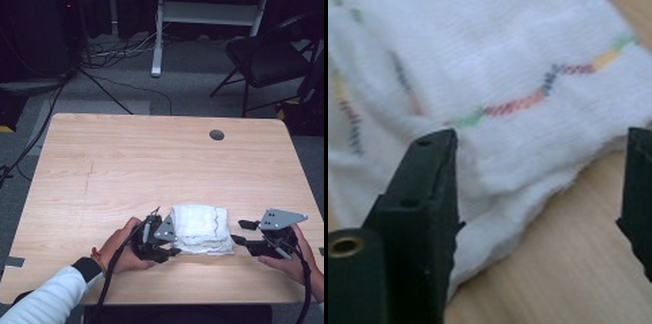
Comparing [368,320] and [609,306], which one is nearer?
[368,320]

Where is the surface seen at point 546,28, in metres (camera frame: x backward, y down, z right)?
(-0.172, -0.052, 0.022)

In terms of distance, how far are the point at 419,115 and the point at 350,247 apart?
0.303 ft

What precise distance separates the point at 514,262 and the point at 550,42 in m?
0.082

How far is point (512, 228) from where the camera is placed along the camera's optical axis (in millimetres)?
144

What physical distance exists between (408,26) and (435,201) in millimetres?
115

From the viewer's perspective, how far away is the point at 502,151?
15.1 centimetres

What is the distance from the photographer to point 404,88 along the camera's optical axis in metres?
0.161

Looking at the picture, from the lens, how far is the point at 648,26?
21.1 cm

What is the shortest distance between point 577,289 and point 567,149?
46 mm

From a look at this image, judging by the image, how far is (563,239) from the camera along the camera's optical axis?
0.518 ft

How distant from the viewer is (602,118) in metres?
0.160

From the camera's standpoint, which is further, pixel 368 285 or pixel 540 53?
pixel 540 53

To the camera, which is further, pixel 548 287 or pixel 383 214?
pixel 548 287

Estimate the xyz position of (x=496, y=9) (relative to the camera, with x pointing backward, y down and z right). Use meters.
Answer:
(-0.174, -0.060, 0.003)

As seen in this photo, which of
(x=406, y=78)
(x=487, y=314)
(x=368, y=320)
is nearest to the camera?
(x=368, y=320)

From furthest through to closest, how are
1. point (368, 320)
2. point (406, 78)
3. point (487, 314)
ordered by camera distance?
1. point (406, 78)
2. point (487, 314)
3. point (368, 320)

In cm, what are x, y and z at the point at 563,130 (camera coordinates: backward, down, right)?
(-15.7, -1.1, 2.6)

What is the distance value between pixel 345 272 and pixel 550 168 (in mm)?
99

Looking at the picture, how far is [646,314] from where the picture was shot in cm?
14.7

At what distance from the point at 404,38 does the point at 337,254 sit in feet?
0.391

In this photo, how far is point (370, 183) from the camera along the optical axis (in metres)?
0.140

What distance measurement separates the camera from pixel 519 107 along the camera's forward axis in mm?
161
